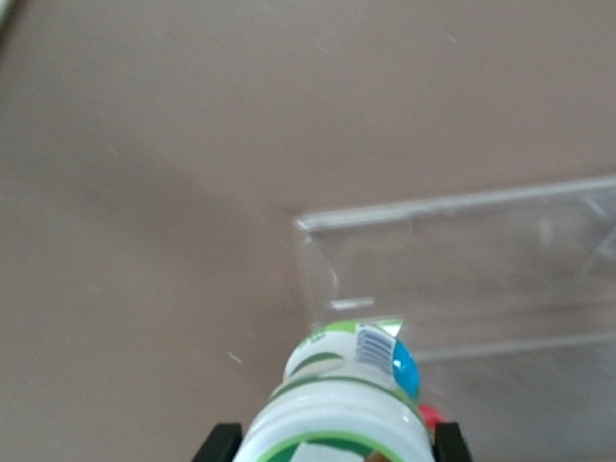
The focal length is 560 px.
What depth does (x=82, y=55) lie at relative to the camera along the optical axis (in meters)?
0.412

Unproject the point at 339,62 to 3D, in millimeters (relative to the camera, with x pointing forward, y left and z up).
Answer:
(382, -22, 114)

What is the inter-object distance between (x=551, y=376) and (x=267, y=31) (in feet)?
1.040

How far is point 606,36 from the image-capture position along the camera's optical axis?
0.349 m

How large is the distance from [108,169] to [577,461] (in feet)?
1.343

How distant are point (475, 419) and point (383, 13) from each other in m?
0.298

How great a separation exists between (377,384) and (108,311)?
336mm

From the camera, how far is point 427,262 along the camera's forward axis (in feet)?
1.280

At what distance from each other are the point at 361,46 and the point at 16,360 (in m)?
0.355

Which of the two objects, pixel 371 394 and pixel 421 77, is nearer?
pixel 371 394

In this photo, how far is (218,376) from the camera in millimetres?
431

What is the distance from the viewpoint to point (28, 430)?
466 mm

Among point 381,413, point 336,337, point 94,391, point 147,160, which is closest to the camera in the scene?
point 381,413

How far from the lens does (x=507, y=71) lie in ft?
1.191

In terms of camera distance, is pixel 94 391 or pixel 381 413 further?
pixel 94 391

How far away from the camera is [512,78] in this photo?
0.363 metres

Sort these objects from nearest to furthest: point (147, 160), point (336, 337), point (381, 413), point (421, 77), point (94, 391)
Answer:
1. point (381, 413)
2. point (336, 337)
3. point (421, 77)
4. point (147, 160)
5. point (94, 391)

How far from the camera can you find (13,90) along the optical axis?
0.425 meters

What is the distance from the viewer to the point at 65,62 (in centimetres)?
41.5

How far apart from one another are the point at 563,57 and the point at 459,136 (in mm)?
85

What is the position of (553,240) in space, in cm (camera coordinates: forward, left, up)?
(37.2, -17.2, -0.6)

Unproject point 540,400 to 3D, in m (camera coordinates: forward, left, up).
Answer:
(0.390, -0.172, -0.126)

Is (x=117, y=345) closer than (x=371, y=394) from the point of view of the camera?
No
